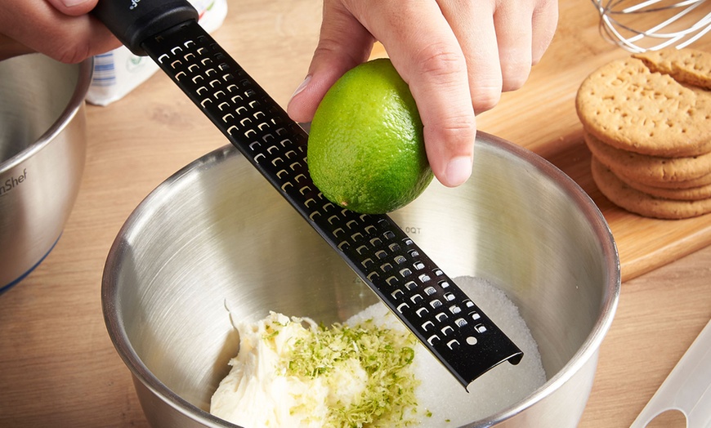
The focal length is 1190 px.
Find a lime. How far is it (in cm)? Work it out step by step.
Pixel: (368, 142)
Edge pixels: (365, 64), (372, 212)
Size in pixels = sqrt((372 - 365)**2 + (212 - 64)**2) = 148 px
Real size ~ 5.9 cm
Distance = focal length * real size / size in pixels = 1190 * 5.9 / 148 = 47.4 cm
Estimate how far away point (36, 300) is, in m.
0.649
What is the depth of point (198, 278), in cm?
58.5
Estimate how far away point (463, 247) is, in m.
0.613
